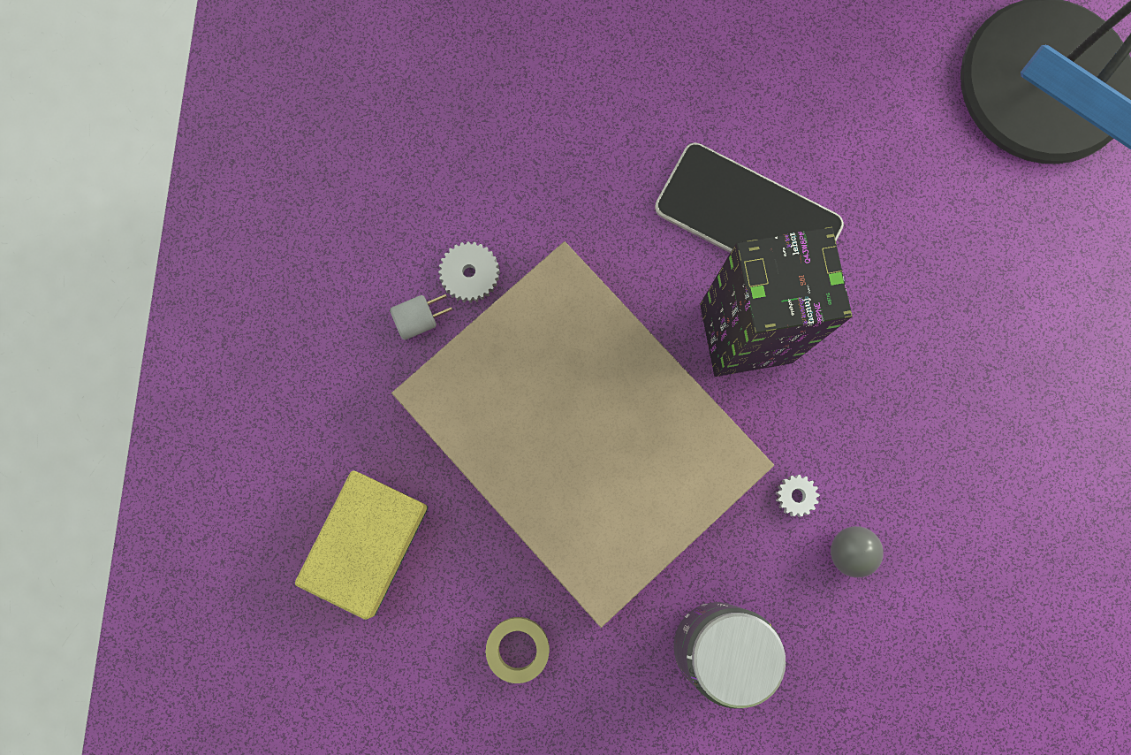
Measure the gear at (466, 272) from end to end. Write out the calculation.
Actual span: about 5.1 cm
Edge pixels: (442, 283), (496, 261)
Apparent span = sqrt((496 - 442)^2 + (283 - 261)^2) = 58 px
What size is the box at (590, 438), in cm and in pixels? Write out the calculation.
Actual span: about 25.7 cm
Edge pixels: (481, 315), (687, 546)
Apparent span = sqrt((687 - 481)^2 + (546 - 315)^2) = 310 px
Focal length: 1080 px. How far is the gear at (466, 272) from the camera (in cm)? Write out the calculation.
Distance from the camera = focal length * actual span / apparent span = 1080 * 5.1 / 58 = 95.0 cm
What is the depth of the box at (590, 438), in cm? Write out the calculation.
Distance from the camera = focal length * actual span / apparent span = 1080 * 25.7 / 310 = 89.5 cm
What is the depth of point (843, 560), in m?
0.887
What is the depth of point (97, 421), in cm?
181.0
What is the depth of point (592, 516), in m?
0.883
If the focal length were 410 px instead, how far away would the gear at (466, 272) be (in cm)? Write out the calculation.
Distance from the camera = focal length * actual span / apparent span = 410 * 5.1 / 58 = 36.1 cm
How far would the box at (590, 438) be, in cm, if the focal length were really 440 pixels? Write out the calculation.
Distance from the camera = focal length * actual span / apparent span = 440 * 25.7 / 310 = 36.5 cm
